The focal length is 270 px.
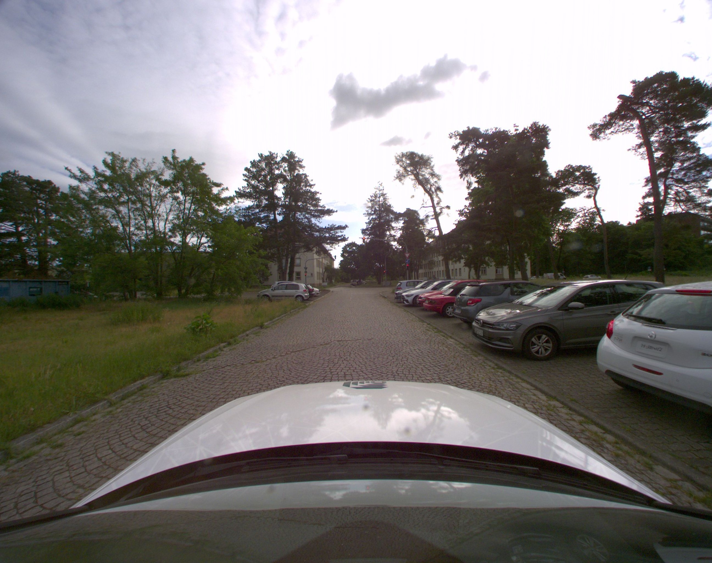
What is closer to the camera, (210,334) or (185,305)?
(210,334)

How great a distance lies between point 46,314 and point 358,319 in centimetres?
1429

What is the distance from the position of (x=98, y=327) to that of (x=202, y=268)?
301 inches

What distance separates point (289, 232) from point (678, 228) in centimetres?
5933

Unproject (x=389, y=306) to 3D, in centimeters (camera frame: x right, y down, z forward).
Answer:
(169, 153, 1566)

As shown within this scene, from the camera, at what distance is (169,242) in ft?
53.6

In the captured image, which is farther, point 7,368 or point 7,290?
point 7,290

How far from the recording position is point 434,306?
1075 cm

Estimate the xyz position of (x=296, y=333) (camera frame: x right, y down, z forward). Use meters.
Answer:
(-1.90, 1.57, 7.91)

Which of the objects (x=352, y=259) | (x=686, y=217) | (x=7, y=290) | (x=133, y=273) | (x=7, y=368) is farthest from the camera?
(x=352, y=259)

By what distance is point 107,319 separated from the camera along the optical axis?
33.1 feet

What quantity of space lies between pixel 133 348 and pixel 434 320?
8866 millimetres

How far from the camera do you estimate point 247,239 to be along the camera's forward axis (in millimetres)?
17026

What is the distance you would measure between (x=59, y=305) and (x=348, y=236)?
2989cm

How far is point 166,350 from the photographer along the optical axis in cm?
560

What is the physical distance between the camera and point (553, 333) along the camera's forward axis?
524 centimetres

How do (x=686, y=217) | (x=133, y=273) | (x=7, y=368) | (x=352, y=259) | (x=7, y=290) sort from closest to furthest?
(x=7, y=368), (x=7, y=290), (x=133, y=273), (x=686, y=217), (x=352, y=259)

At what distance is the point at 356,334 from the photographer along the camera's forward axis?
24.6ft

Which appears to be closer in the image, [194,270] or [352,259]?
[194,270]

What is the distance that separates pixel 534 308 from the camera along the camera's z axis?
5.30 metres

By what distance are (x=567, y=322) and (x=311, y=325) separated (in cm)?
706

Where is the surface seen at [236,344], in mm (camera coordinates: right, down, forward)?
(-3327, 1685, 7110)

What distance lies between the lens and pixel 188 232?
16.7m
